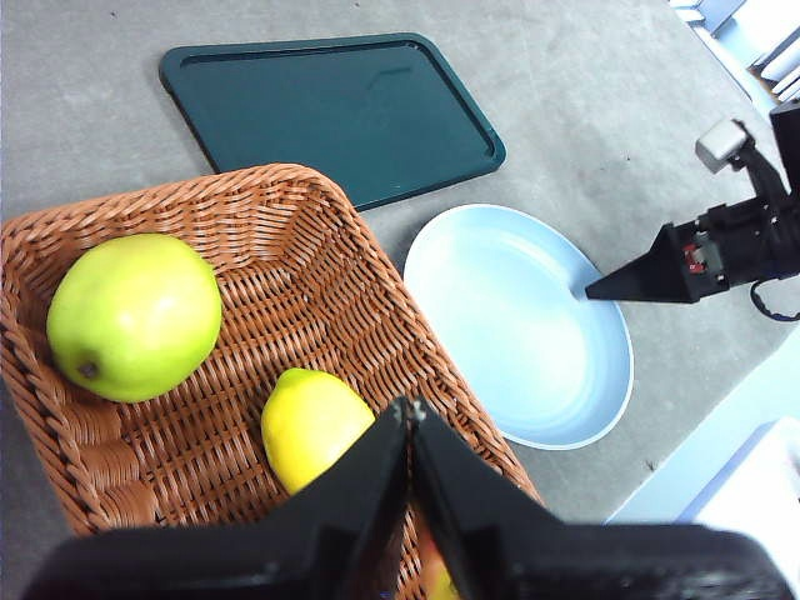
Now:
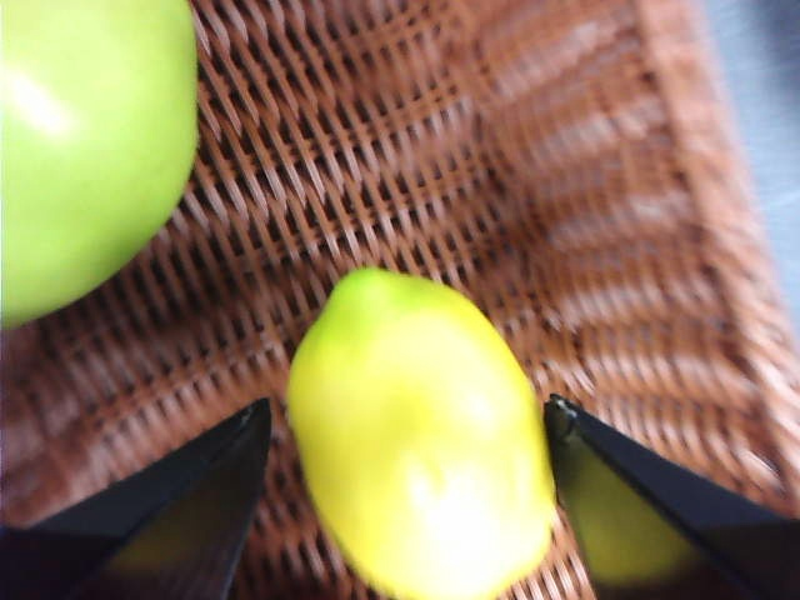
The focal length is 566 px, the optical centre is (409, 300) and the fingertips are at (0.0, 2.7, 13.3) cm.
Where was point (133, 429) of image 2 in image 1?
[171, 481]
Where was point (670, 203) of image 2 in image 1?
[405, 336]
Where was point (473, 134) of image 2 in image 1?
[324, 333]
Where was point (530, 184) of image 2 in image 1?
[353, 349]
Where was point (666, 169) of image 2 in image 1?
[400, 323]
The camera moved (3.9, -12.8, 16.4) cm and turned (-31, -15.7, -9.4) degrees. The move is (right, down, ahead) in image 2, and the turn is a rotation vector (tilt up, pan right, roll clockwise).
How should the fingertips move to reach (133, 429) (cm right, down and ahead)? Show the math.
Same point in image 1: (171, 481)
Lens distortion: small
With the camera's turn undone = (171, 481) rotated by (31, 15.7, 9.4) degrees = (343, 138)
Parallax in y = 138 - 429 = -291 px
Pixels from centre = 138 - 300 = -162 px
Depth = (focal length * move down - pixels from centre * move ahead) / parallax = (566 * (-12.8) - (-162) * 16.4) / (-291) = (-7244.8 - (-2656.8)) / (-291) = -4588 / (-291) = 15.8 cm
Right of the camera = (x - centre x) * depth / focal length = (133 - 409) * 15.8 / 566 = -7.7 cm
Down from the camera = (y - centre y) * depth / focal length = (429 - 300) * 15.8 / 566 = 3.6 cm
From the fingertips = (right, down, depth) - fingertips = (-7.7, 3.6, 15.8) - (0.0, 2.7, 13.3) = (-7.7, 0.9, 2.5) cm
Between the fingers? no
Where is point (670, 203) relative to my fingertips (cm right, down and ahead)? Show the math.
Same point in image 1: (405, 336)
Lens distortion: small
With the camera's turn undone = (405, 336) rotated by (31, 15.7, 9.4) degrees = (599, 15)
Parallax in y = 15 - 203 = -188 px
Pixels from centre = 15 - 300 = -285 px
Depth = (focal length * move down - pixels from centre * move ahead) / parallax = (566 * (-12.8) - (-285) * 16.4) / (-188) = (-7244.8 - (-4674)) / (-188) = -2570.8 / (-188) = 13.7 cm
Right of the camera = (x - centre x) * depth / focal length = (670 - 409) * 13.7 / 566 = 6.3 cm
Down from the camera = (y - centre y) * depth / focal length = (203 - 300) * 13.7 / 566 = -2.3 cm
From the fingertips = (right, down, depth) - fingertips = (6.3, -2.3, 13.7) - (0.0, 2.7, 13.3) = (6.3, -5.0, 0.4) cm
Between the fingers? no
